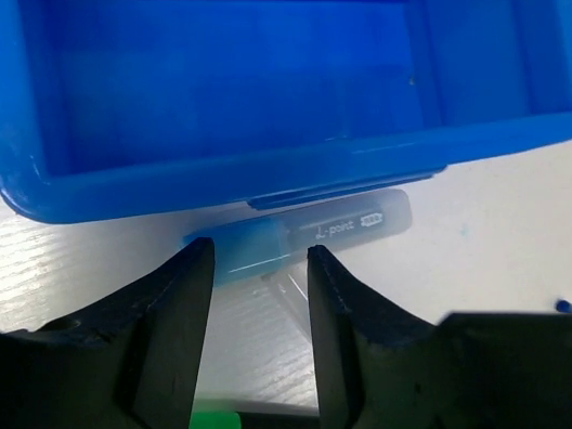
From the lens, the surface at (122, 261) is about 17.3 centimetres away.
In camera coordinates, the surface at (476, 377) has a depth of 3.3 centimetres.
The distance from the camera to the surface at (173, 274) is 10.7 centimetres.
The range from the camera to the surface at (570, 212) is 28.8 centimetres.
The distance between the lens and the surface at (197, 106) is 18.6 centimetres.
The surface at (207, 46) has a depth from the camera of 18.8 centimetres.
